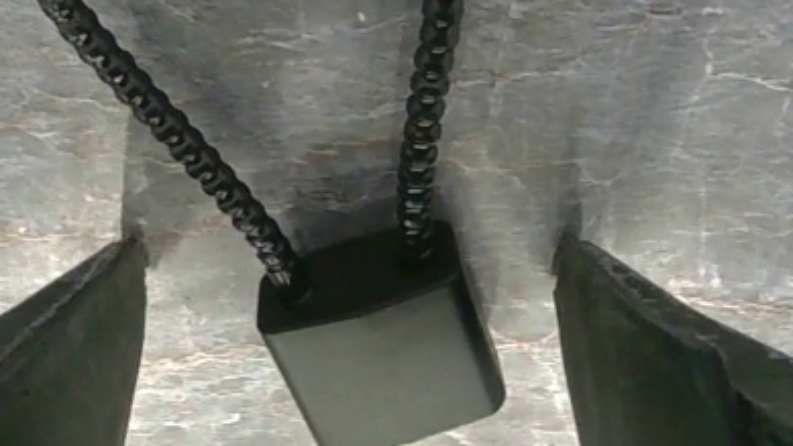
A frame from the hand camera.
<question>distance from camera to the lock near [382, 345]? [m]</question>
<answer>0.136 m.</answer>
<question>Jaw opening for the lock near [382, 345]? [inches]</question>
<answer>1.3 in.</answer>
